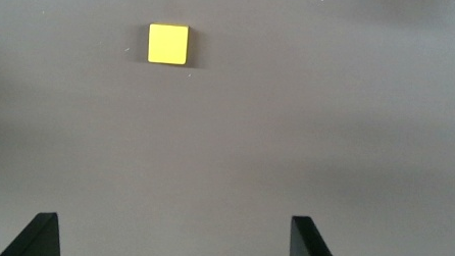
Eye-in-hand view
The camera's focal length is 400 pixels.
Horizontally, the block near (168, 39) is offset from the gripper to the left.
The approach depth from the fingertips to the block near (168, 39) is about 36.6 centimeters.
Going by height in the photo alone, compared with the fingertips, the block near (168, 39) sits higher.
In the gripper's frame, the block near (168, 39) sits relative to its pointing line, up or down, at 7.4 centimeters up.
